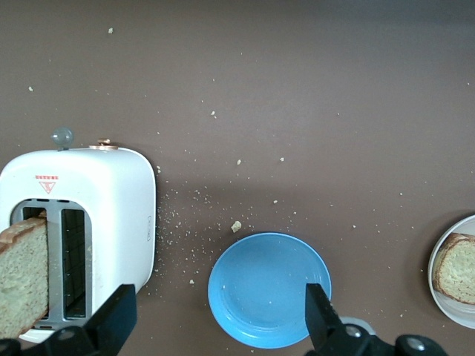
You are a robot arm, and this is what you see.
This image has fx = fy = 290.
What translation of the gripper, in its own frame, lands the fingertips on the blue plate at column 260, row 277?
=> Right 4.3 centimeters, down 12.4 centimeters and forward 30.0 centimeters.
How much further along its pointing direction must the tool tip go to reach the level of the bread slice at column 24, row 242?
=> 11.3 centimeters.
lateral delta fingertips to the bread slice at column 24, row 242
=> Left 20.1 centimeters.
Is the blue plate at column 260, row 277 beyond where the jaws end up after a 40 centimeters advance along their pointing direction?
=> No.
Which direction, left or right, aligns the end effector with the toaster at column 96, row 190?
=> Left.
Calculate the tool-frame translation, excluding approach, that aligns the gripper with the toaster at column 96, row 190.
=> Left 14.1 centimeters and up 4.0 centimeters.
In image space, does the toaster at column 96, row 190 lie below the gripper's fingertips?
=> No.
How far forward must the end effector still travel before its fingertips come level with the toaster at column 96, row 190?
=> 14.2 centimeters.
